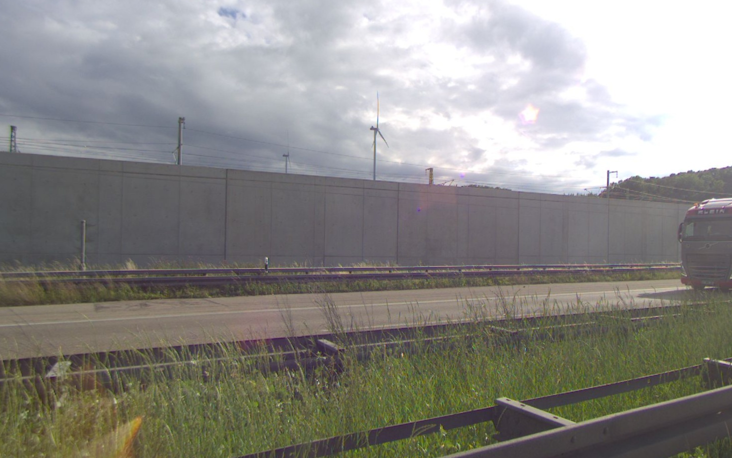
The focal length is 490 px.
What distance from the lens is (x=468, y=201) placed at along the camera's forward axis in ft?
105

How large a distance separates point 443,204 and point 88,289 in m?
20.8

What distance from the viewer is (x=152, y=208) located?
2247cm

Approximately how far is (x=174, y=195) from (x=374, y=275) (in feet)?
32.9

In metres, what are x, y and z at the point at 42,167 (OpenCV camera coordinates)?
(-13.30, -2.42, 20.47)

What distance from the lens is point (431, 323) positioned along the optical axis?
32.2 feet

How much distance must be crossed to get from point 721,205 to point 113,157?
87.8 ft

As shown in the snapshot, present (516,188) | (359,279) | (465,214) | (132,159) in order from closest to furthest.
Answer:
(359,279) < (132,159) < (465,214) < (516,188)

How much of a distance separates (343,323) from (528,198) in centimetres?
2786

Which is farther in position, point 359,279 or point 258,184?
point 258,184

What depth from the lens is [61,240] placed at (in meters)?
20.8

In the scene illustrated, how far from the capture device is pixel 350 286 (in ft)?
66.4

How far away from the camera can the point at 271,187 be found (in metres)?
25.3

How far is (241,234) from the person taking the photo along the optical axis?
2446cm

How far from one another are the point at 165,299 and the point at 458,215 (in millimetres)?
20685

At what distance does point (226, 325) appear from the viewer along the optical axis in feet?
31.4

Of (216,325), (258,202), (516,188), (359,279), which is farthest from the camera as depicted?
(516,188)

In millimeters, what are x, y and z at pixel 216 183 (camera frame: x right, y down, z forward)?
(-7204, -2093, 23943)

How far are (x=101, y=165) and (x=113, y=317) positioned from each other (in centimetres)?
1323

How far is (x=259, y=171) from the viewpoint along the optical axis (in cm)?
2499

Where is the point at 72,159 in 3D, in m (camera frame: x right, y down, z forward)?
(-12.39, -2.82, 21.00)

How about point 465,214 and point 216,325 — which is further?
point 465,214
